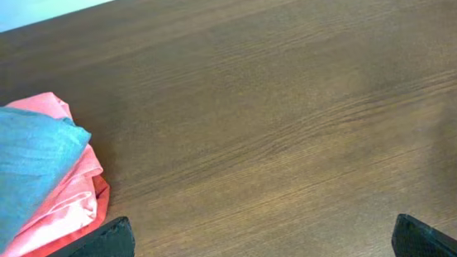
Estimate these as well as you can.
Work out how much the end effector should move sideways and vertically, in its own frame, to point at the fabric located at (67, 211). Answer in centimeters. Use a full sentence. To center the fabric located at (67, 211) on the tool axis, the gripper moves 24.7 cm left and 16.0 cm down.
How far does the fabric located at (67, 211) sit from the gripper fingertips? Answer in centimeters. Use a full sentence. The fabric located at (67, 211) is located 34.7 cm from the end effector's fingertips.
